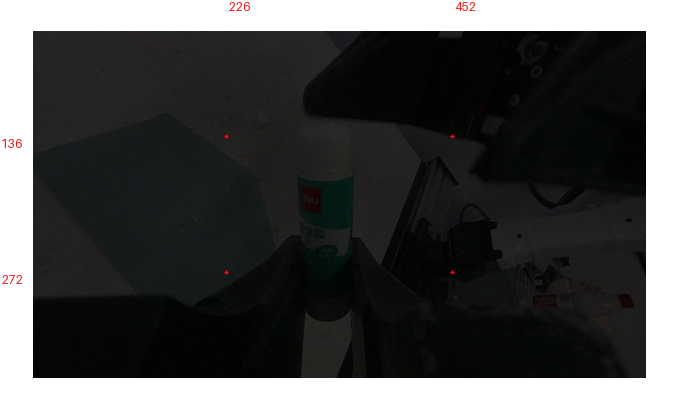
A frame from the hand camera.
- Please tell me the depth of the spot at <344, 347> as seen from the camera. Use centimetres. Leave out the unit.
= 41.4
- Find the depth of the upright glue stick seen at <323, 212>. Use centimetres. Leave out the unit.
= 10.2
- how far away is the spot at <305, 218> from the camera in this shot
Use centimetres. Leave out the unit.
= 10.6
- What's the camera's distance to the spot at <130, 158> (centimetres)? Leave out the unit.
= 30.6
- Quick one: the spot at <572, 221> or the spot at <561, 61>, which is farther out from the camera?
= spot at <572, 221>
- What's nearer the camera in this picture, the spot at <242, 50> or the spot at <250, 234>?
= spot at <250, 234>
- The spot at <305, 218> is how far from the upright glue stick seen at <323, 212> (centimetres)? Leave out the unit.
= 0.8
